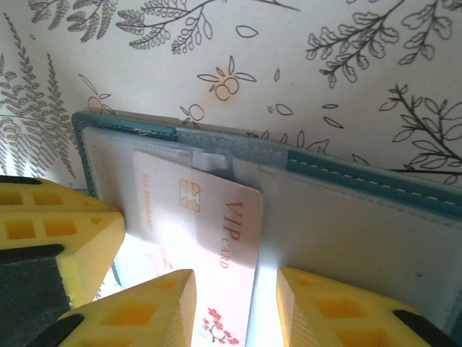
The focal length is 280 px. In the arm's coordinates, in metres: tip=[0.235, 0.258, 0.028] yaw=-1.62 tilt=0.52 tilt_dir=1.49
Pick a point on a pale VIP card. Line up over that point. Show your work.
Pale VIP card: pixel (203, 217)
Spot straight below the gripper: (246, 267)
Error right in the picture ≈ -0.017 m
Error up in the picture ≈ 0.015 m
Picture right, in the arm's axes = (cos(yaw), sin(yaw)) = (cos(-1.62), sin(-1.62)) = (-0.049, -0.999)
Picture up, in the arm's axes = (-sin(yaw), cos(yaw)) = (0.999, -0.049)
Move = error right · picture right + error up · picture up = -0.017 · (-0.049, -0.999) + 0.015 · (0.999, -0.049) = (0.016, 0.016) m
Goal = tip + move = (0.235, 0.258) + (0.016, 0.016) = (0.251, 0.274) m
Distance to move = √(0.016² + 0.016²) = 0.023 m
Lined up to begin with (within 0.02 m)? 0.023 ≥ 0.02, so no
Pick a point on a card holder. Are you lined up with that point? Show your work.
Card holder: pixel (372, 229)
Spot straight below the gripper: (246, 267)
Error right in the picture ≈ 0.036 m
Error up in the picture ≈ 0.026 m
Picture right, in the arm's axes = (cos(yaw), sin(yaw)) = (cos(-1.62), sin(-1.62)) = (-0.049, -0.999)
Picture up, in the arm's axes = (-sin(yaw), cos(yaw)) = (0.999, -0.049)
Move = error right · picture right + error up · picture up = 0.036 · (-0.049, -0.999) + 0.026 · (0.999, -0.049) = (0.024, -0.037) m
Goal = tip + move = (0.235, 0.258) + (0.024, -0.037) = (0.259, 0.221) m
Distance to move = √(0.024² + (-0.037)²) = 0.044 m
Lined up (within 0.02 m)? 0.044 ≥ 0.02, so no
